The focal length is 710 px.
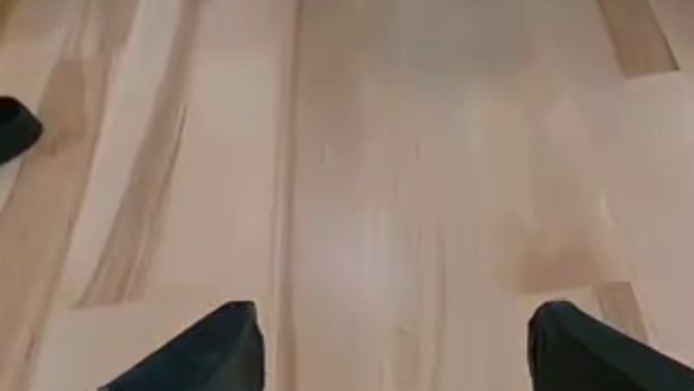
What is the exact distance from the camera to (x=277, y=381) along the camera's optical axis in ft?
0.800

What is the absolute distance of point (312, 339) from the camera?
25.1 centimetres

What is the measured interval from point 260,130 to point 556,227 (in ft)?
0.459

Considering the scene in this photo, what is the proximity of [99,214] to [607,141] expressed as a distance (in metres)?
0.215

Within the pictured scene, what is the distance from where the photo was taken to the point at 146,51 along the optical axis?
38.7 cm

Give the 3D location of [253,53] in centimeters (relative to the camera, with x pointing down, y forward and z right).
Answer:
(-7.2, 36.4, -4.7)

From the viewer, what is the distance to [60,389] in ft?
0.854

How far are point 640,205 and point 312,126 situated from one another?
5.54 inches

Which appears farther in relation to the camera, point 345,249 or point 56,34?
point 56,34

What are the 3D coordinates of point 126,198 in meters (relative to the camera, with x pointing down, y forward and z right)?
(0.002, 0.317, -0.098)

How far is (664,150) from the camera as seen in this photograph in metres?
0.271

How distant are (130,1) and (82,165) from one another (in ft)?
0.435

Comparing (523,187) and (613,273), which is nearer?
(613,273)

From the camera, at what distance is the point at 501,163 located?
11.16 inches

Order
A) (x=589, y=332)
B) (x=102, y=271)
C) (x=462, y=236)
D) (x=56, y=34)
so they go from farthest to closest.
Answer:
(x=56, y=34) > (x=102, y=271) > (x=462, y=236) > (x=589, y=332)

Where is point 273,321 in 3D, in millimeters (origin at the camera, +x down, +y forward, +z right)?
(46, 259, -27)

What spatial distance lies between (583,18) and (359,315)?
176 millimetres

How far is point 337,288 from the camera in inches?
10.33

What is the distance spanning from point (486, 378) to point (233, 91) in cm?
19.1

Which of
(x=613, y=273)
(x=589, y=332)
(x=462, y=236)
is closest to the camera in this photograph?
(x=589, y=332)

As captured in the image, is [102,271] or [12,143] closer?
[102,271]

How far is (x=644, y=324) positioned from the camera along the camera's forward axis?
8.99 inches

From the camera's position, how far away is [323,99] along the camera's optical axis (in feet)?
1.084
